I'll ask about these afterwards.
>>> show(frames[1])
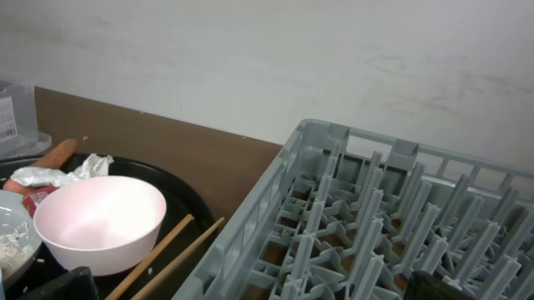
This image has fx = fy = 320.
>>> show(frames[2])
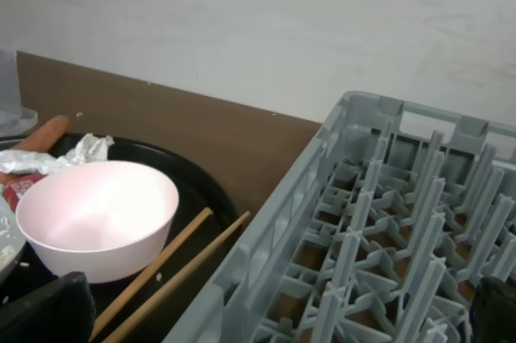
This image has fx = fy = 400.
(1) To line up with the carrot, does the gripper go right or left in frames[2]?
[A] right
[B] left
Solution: [B] left
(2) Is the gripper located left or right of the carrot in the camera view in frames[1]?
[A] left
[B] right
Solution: [B] right
